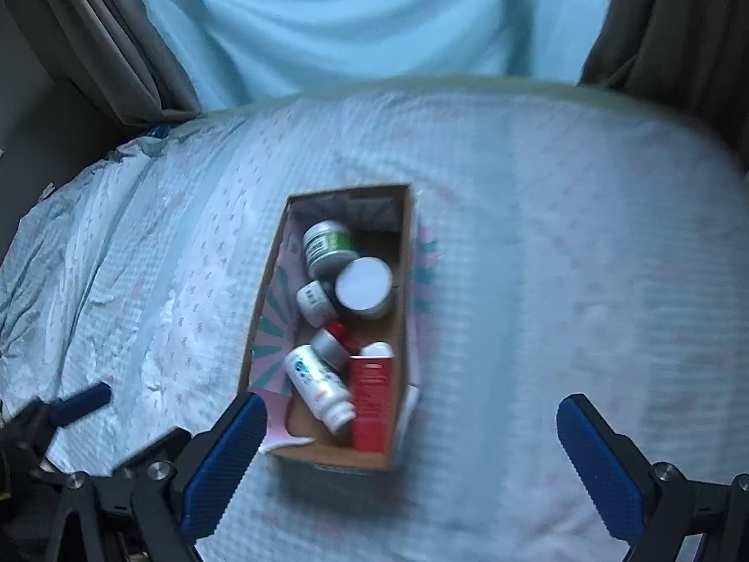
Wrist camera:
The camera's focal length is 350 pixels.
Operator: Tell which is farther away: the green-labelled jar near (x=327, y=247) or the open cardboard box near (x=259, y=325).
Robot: My answer is the green-labelled jar.
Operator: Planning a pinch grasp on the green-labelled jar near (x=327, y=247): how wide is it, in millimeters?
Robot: About 65 mm, judging by the image.
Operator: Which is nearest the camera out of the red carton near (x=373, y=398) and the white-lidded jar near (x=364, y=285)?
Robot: The red carton, it seems.
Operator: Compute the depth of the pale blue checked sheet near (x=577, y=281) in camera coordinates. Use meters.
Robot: The camera is 0.411 m from the pale blue checked sheet near (x=577, y=281).
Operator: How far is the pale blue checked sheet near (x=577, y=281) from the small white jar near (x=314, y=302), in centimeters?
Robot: My estimate is 33.3 cm.
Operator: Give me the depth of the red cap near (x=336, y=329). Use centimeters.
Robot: The red cap near (x=336, y=329) sits about 40.0 cm away.
